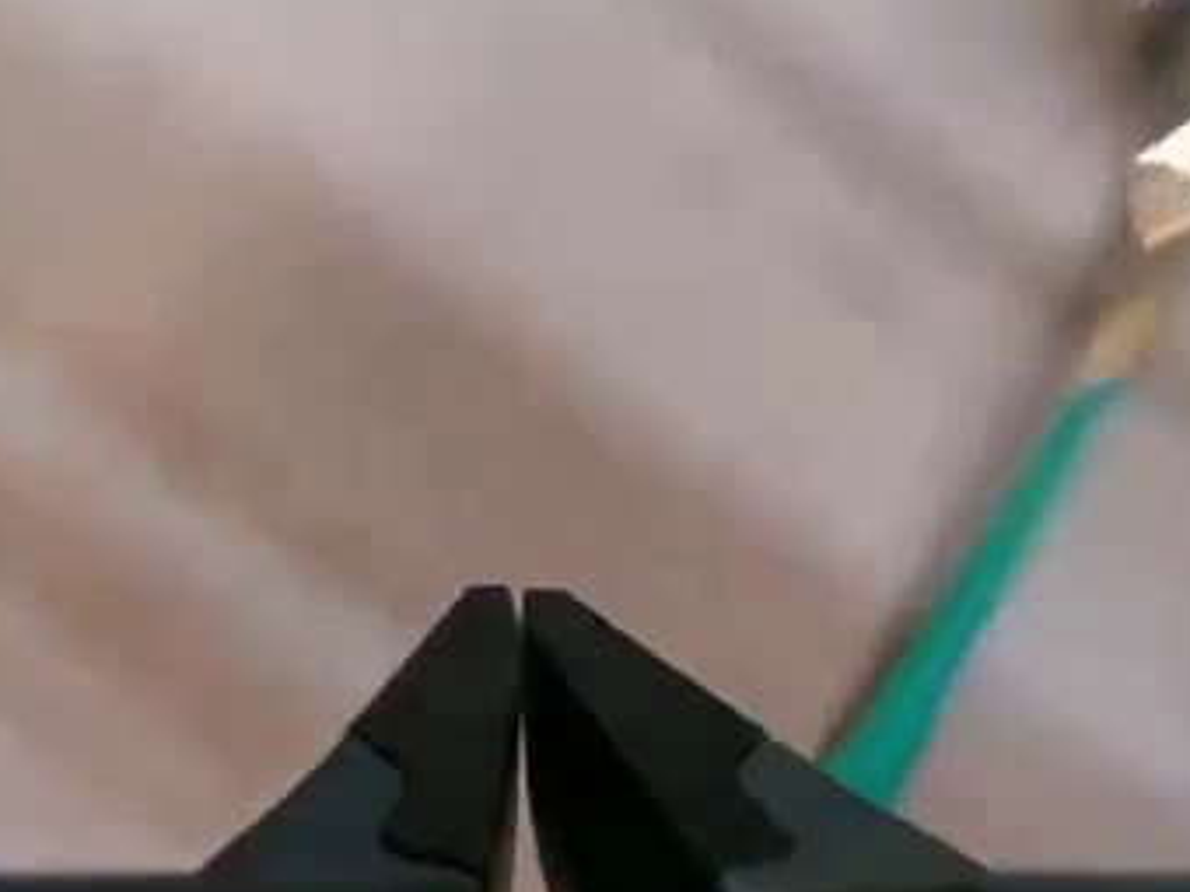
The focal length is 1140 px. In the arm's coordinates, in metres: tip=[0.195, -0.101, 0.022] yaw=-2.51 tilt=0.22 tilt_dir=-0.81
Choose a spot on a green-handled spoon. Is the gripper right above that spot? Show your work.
Green-handled spoon: at (981, 617)
Spot straight below the gripper: (521, 552)
Error right in the image: about 0.060 m
Error up in the image: about -0.009 m
Image right, in the arm's axes = (cos(yaw), sin(yaw)) = (cos(-2.51), sin(-2.51)) = (-0.807, -0.590)
Image up, in the arm's axes = (-sin(yaw), cos(yaw)) = (0.590, -0.807)
Move = error right * image right + error up * image up = 0.060 * (-0.807, -0.590) + (-0.009) * (0.590, -0.807) = (-0.054, -0.028) m
Goal = tip + move = (0.195, -0.101) + (-0.054, -0.028) = (0.141, -0.129) m
Length of the move = sqrt((-0.054)^2 + (-0.028)^2) = 0.061 m
Lined up (within 0.02 m)? 0.061 >= 0.02, so no
